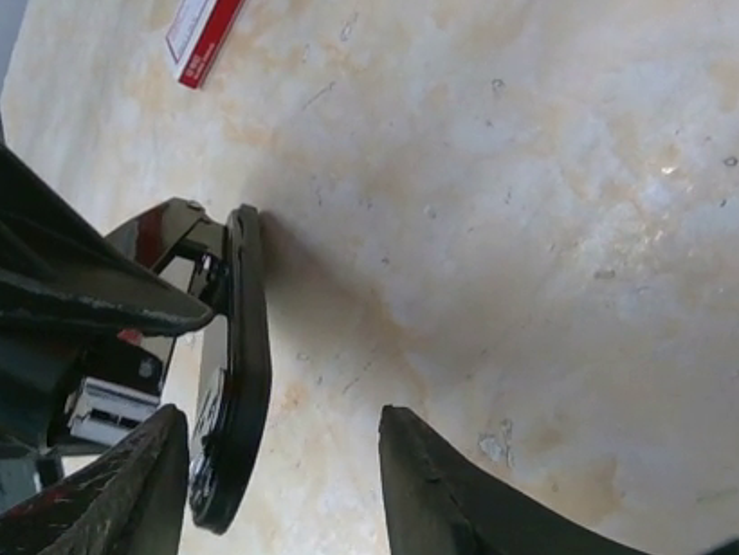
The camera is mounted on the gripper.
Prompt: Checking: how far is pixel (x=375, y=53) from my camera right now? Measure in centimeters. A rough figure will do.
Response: 24 cm.

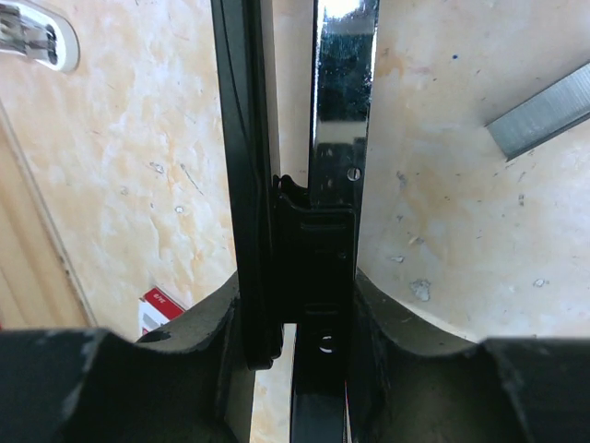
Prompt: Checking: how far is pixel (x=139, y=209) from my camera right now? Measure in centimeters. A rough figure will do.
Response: 21 cm.

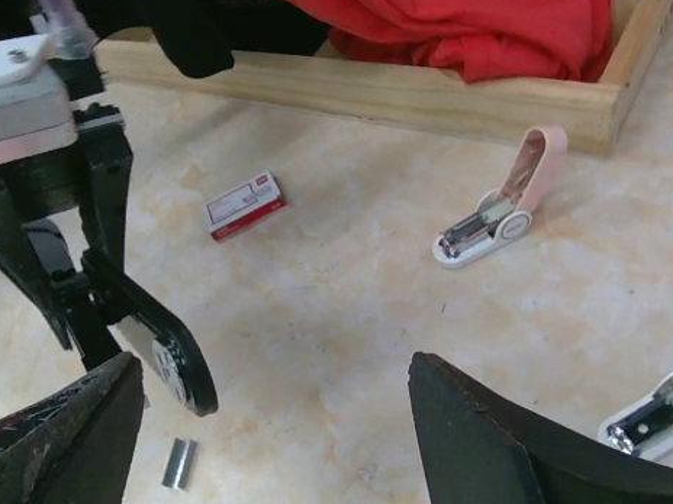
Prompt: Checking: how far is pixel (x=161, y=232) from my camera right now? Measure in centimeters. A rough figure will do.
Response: 51 cm.

